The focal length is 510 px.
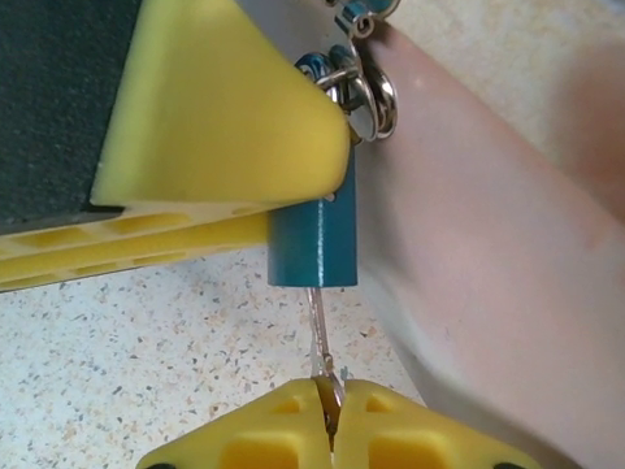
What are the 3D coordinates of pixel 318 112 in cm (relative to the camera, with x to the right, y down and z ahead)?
(0.1, -1.8, 7.4)

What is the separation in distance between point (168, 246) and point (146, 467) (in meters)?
0.03

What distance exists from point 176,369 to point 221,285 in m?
0.04

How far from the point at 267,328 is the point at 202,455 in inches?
5.46

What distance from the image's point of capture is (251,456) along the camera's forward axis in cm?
7.4

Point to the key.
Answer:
(320,339)

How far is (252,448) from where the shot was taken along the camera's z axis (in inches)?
2.88

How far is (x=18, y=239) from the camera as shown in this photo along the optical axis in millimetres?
62

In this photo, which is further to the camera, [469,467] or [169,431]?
[169,431]

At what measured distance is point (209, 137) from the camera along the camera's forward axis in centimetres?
6.2

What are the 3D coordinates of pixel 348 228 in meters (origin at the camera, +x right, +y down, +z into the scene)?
(0.006, -0.001, 0.082)

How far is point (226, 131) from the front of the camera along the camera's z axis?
0.06 m

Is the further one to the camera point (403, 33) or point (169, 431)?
point (169, 431)

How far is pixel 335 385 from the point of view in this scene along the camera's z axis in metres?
0.09

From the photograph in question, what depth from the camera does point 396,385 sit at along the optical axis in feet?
0.58

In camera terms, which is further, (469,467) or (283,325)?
(283,325)

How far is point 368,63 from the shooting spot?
7.9 centimetres
